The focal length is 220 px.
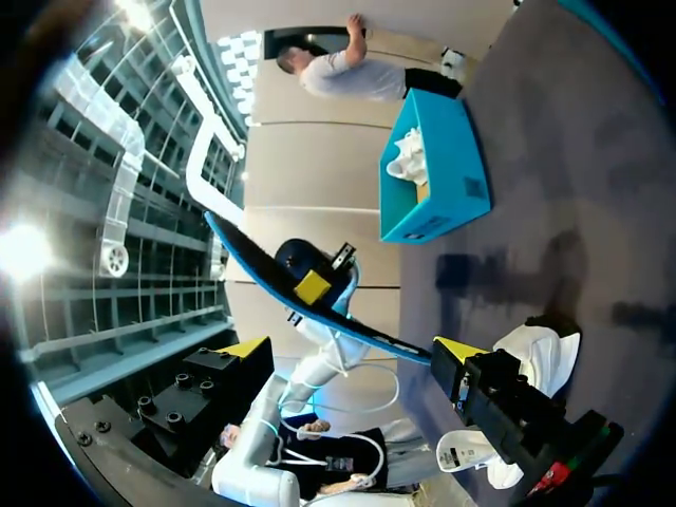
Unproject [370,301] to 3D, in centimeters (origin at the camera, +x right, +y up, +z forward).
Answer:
(13.4, -31.6, 166.8)

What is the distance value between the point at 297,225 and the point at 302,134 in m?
0.823

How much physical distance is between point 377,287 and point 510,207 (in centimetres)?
136.8

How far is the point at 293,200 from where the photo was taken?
6.206 feet

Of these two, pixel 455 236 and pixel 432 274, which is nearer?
pixel 455 236

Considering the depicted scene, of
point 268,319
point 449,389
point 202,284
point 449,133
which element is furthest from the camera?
point 202,284

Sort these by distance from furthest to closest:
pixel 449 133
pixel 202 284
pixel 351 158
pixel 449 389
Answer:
pixel 202 284 > pixel 351 158 > pixel 449 133 > pixel 449 389

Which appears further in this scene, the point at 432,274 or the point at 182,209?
the point at 182,209

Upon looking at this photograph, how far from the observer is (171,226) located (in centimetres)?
396.1

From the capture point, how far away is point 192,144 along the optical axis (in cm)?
379.2

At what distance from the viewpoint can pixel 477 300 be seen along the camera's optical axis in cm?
40.5

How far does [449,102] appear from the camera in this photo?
0.393m

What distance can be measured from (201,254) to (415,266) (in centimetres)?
636.8

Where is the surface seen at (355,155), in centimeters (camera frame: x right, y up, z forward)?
(2.5, 91.8, 181.3)

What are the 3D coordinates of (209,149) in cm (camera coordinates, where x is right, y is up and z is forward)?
(-372.3, 287.9, 439.5)

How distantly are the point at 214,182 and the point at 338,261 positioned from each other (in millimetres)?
6318

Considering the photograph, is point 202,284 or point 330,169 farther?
point 202,284

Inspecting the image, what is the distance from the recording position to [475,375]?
66 mm

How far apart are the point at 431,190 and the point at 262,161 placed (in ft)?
6.072

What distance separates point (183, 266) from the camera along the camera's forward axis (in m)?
4.583

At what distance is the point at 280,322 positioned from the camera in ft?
5.493

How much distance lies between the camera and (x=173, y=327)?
419.6 centimetres

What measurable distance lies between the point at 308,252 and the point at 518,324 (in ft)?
1.167
